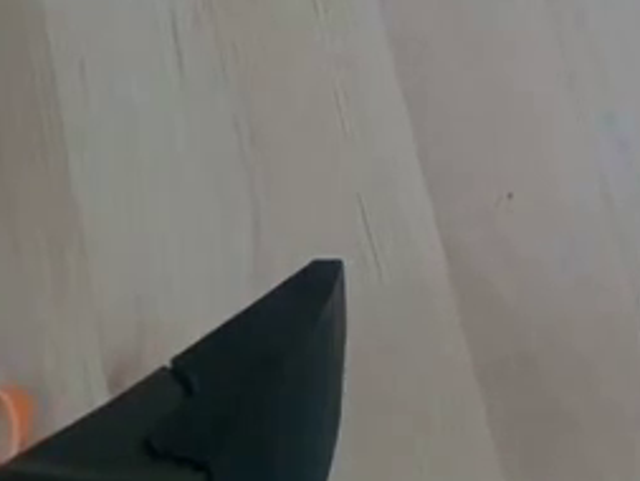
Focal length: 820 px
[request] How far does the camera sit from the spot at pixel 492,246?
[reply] 8.6 in
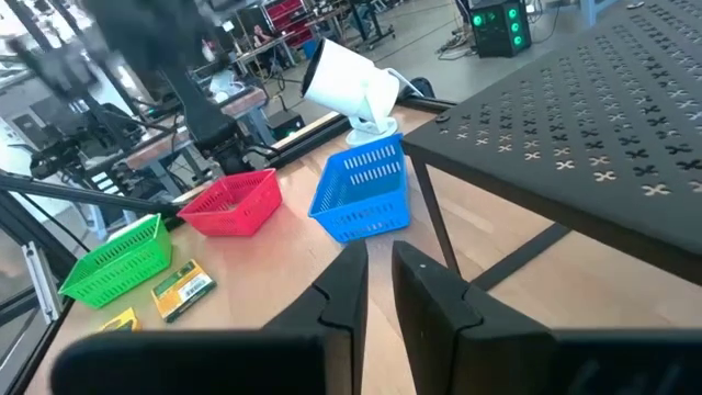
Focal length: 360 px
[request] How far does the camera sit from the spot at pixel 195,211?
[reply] 23.9 in
